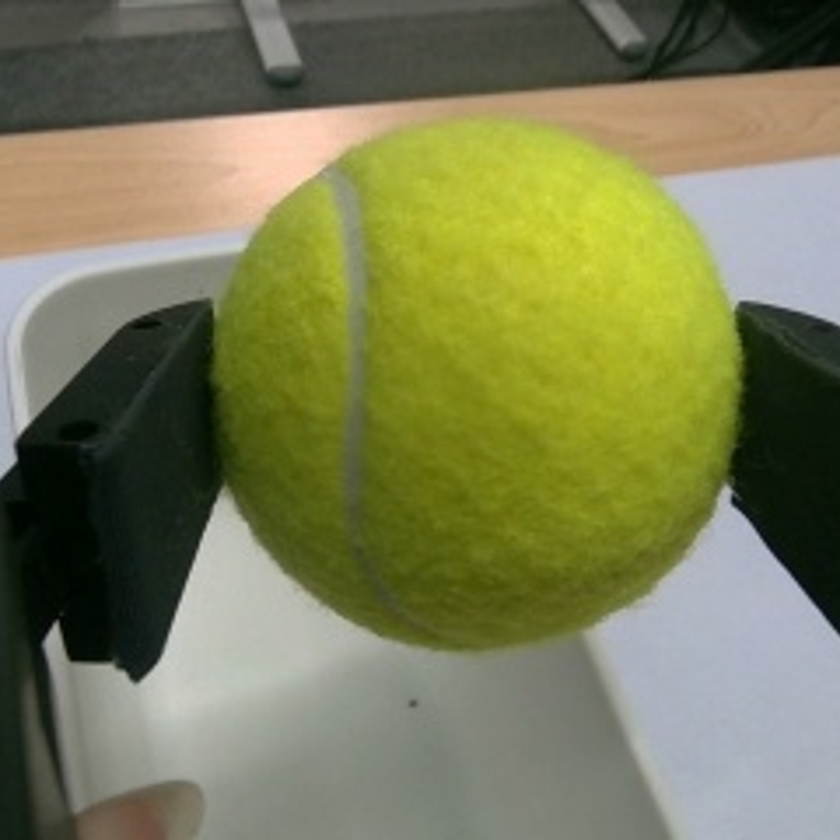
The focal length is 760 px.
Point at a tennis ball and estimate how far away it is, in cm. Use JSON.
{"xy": [477, 362], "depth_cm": 8.0}
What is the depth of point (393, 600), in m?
0.091
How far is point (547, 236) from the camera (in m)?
0.082
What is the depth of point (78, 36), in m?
1.563
